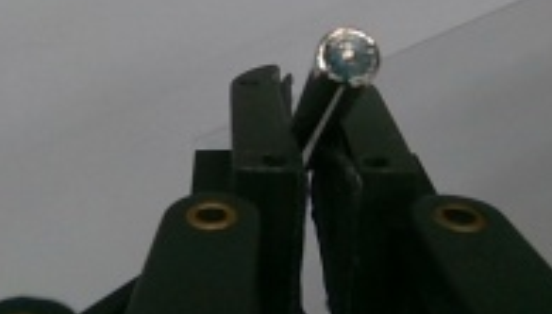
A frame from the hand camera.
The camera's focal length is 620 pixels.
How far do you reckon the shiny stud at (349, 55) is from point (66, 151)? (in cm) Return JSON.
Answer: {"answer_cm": 17.4}
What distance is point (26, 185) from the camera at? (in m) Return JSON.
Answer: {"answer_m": 0.224}
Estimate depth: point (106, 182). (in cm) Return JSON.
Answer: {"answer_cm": 22.5}
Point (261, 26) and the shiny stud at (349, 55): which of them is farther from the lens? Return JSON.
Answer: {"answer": "point (261, 26)"}
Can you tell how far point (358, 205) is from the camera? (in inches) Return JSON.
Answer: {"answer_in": 3.2}
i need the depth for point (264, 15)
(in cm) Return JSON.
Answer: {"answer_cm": 25.8}
